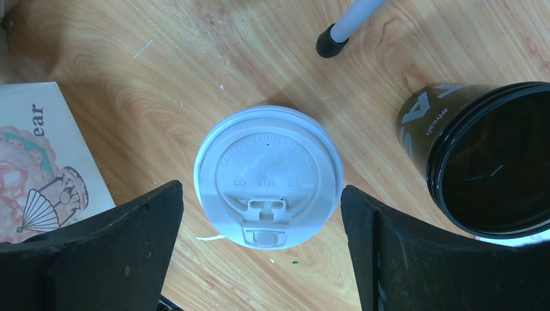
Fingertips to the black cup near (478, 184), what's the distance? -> ~16.1 cm
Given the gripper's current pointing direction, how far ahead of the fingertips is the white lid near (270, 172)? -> ~1.0 cm
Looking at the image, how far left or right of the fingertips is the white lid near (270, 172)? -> Right 0.5 cm
